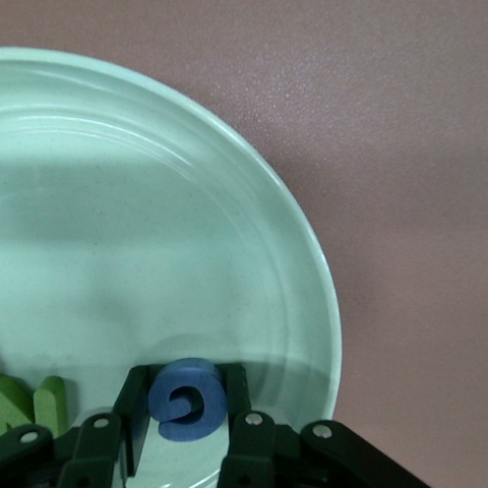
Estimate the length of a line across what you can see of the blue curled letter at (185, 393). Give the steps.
Real size ≈ 3.2 cm
Edge pixels: (179, 360), (195, 440)
Size in pixels = sqrt((195 - 179)^2 + (440 - 360)^2) = 82 px
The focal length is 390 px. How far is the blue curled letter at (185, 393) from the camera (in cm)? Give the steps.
Distance from the camera = focal length * real size / size in pixels = 390 * 3.2 / 82 = 15.2 cm
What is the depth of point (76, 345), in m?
0.15
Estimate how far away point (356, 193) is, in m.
0.14
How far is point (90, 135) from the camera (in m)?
0.13
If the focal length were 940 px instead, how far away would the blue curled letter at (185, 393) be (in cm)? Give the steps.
Distance from the camera = focal length * real size / size in pixels = 940 * 3.2 / 82 = 36.7 cm
